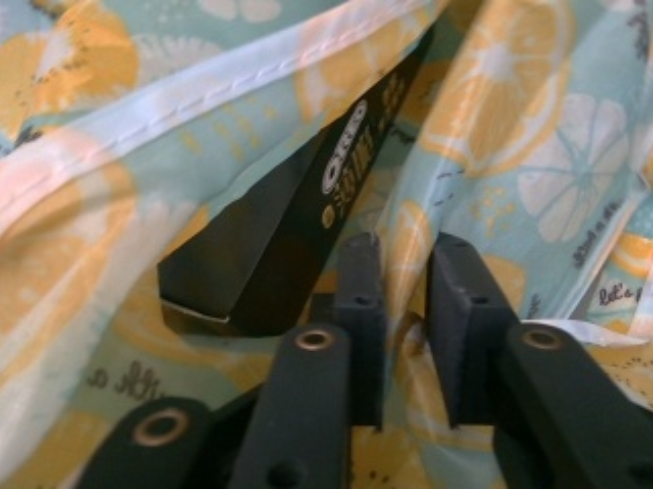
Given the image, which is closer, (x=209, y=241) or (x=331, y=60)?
(x=331, y=60)

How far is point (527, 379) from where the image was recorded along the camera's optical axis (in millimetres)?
56

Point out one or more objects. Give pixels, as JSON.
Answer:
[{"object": "black box", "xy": [282, 235]}]

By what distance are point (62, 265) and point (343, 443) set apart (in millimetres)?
63

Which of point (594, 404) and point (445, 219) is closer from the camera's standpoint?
point (594, 404)

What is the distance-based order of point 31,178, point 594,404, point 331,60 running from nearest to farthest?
point 594,404, point 31,178, point 331,60

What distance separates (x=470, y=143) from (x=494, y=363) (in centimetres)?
5.2

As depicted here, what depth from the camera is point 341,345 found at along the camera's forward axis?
6.7cm

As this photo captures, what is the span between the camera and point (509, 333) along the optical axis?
0.07 m

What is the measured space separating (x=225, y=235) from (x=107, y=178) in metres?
0.07

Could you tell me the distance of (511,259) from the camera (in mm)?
116

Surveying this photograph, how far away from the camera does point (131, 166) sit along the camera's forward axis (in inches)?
3.35

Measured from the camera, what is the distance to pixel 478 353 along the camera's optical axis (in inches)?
2.80

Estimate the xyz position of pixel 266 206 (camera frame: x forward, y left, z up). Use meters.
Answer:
(0.151, 0.020, 0.013)

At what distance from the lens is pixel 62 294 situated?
83 mm

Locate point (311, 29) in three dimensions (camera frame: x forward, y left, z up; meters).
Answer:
(0.096, 0.003, 0.047)

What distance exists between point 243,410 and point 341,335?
0.71 inches

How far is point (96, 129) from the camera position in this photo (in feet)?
0.28
